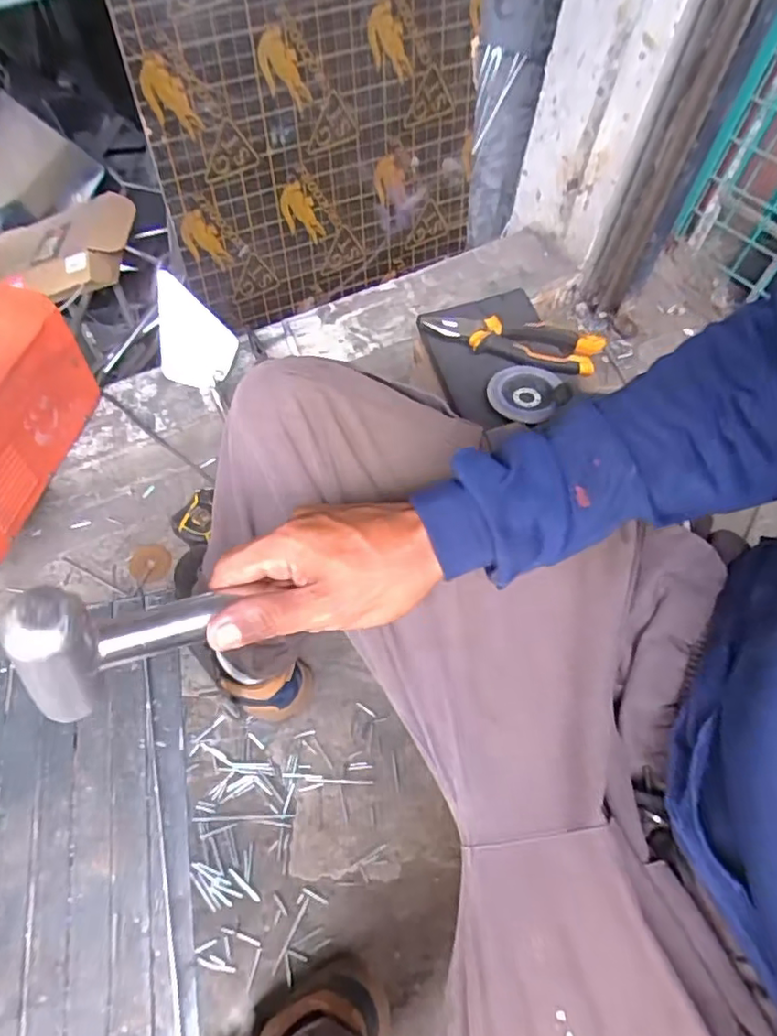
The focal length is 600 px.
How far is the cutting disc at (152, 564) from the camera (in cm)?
92.8
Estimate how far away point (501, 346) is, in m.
0.67
